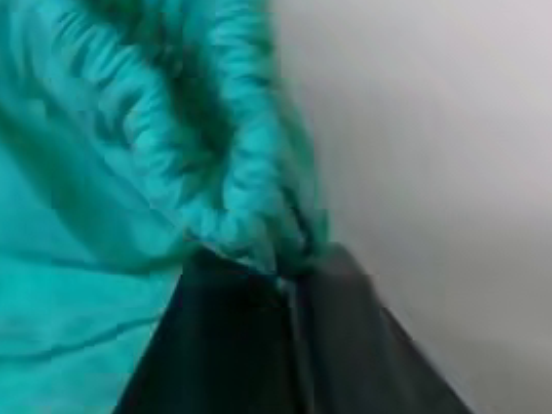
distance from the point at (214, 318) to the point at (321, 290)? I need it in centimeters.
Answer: 1.0 cm.
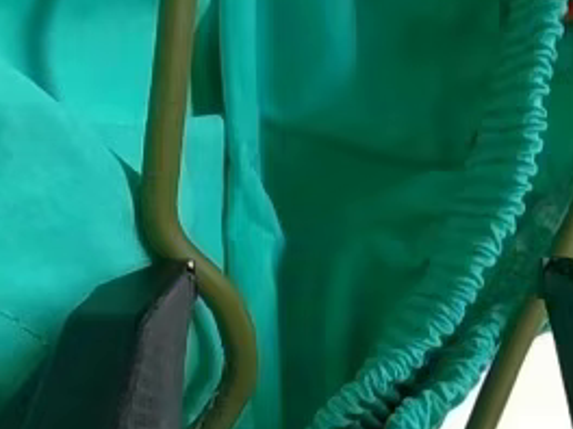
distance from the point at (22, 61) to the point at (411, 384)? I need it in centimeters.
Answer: 6.1 cm.
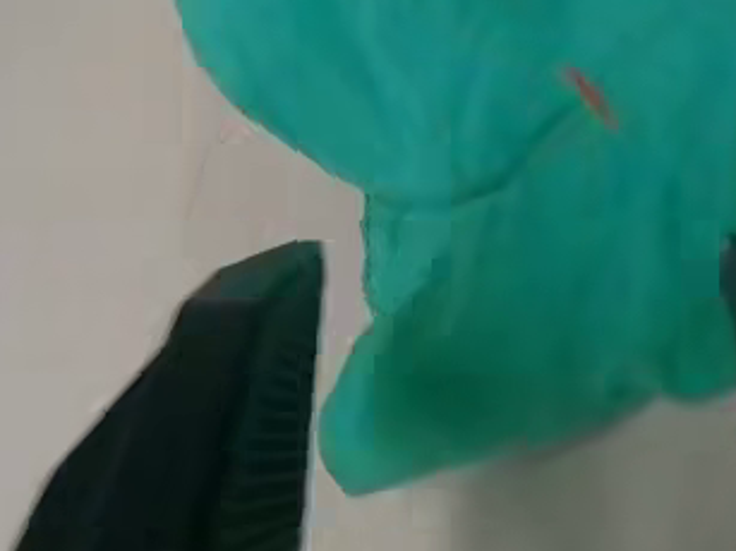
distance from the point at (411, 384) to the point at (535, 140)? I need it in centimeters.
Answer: 3.6 cm.
